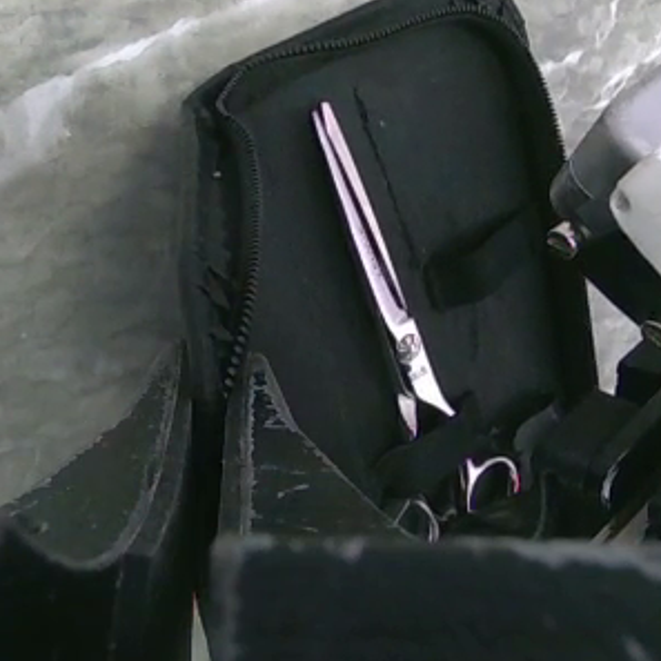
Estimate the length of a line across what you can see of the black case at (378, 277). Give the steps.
Real size ≈ 13.3 cm
Opposite edges: (338, 18), (412, 491)
Size in pixels = sqrt((412 - 338)^2 + (491 - 18)^2) = 479 px
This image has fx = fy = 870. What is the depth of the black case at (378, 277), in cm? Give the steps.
Distance = focal length * real size / size in pixels = 870 * 13.3 / 479 = 24.2 cm
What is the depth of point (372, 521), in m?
0.08
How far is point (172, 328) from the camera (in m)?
0.21
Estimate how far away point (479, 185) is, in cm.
24.4
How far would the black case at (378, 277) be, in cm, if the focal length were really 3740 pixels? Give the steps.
Distance = focal length * real size / size in pixels = 3740 * 13.3 / 479 = 103.8 cm
